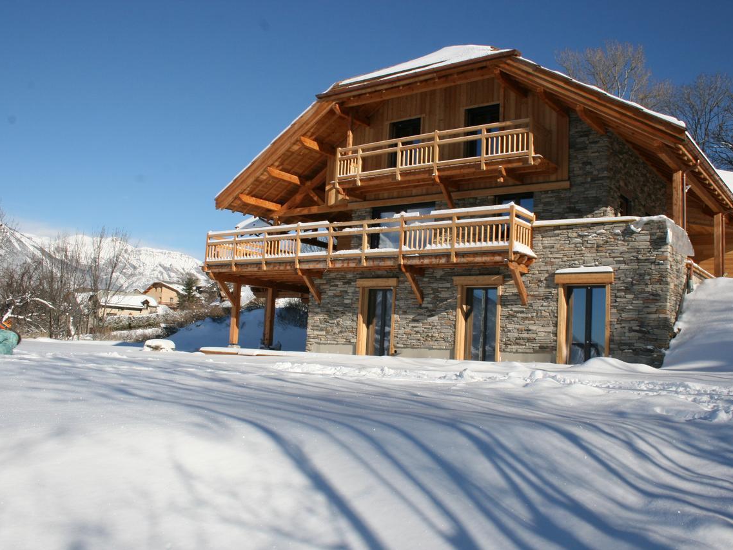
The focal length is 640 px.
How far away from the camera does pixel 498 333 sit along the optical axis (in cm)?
1575

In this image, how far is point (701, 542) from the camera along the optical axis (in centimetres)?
364

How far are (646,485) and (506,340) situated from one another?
1103 cm

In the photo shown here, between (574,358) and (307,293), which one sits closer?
(574,358)

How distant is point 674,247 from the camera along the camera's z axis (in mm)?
14080

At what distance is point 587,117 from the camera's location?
51.3 feet

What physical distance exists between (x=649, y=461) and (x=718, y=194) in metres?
15.3

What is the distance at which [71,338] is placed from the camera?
32.6 m

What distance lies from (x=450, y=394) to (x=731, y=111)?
3369cm

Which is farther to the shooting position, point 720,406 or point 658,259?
point 658,259

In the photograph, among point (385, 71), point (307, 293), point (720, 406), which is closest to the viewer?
point (720, 406)

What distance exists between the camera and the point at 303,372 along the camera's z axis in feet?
35.0

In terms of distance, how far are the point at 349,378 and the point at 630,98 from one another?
2948cm

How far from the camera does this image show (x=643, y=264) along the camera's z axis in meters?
14.0

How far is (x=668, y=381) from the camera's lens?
929 centimetres

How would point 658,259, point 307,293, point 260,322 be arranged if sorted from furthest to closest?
point 260,322, point 307,293, point 658,259

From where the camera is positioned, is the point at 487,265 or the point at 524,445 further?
the point at 487,265

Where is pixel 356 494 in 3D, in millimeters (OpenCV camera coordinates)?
(-60, 1285, 3748)

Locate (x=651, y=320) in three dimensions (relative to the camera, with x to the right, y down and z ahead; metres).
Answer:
(6.20, 0.98, 13.77)

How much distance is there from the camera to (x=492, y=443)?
477 centimetres

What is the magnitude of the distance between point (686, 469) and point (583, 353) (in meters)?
9.89

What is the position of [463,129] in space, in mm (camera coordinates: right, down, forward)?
(2540, -3807, 16714)

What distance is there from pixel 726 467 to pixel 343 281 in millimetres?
14206
